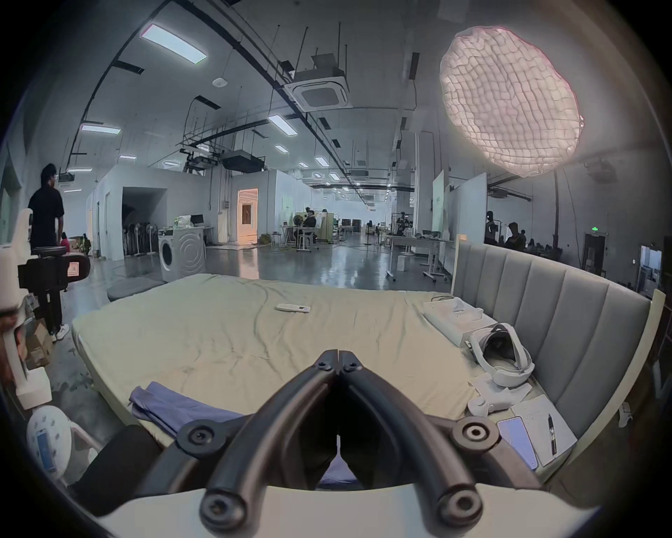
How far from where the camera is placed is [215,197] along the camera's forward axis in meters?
6.554

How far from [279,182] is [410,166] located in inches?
191.01

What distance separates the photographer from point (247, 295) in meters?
1.018

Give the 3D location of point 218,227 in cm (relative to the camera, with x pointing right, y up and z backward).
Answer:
(-455.5, 163.6, -681.4)

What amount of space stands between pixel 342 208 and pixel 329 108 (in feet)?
13.288

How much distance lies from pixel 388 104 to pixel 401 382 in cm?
702.1

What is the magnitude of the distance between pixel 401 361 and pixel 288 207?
7.557 meters

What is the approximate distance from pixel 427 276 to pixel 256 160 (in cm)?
687.0

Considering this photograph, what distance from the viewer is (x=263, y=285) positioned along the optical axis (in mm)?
1220

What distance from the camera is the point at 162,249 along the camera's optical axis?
88.85 inches

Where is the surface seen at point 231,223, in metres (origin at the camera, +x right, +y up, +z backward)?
(-4.286, 1.849, -7.324)

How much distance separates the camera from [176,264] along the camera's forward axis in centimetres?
222.0

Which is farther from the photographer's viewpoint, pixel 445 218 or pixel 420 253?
pixel 420 253

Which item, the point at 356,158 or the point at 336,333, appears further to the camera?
the point at 356,158

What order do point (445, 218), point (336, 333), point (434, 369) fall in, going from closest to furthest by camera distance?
point (434, 369) < point (336, 333) < point (445, 218)

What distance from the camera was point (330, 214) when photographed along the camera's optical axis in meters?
6.764

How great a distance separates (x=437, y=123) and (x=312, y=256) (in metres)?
5.887

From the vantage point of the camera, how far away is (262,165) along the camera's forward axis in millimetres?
6775

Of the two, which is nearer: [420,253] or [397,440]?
[397,440]

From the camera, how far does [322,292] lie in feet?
3.751

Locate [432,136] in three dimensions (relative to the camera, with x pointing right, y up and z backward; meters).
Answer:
(3.050, 4.204, -4.932)

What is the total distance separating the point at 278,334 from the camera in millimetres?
667

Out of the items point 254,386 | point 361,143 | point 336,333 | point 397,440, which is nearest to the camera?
point 397,440
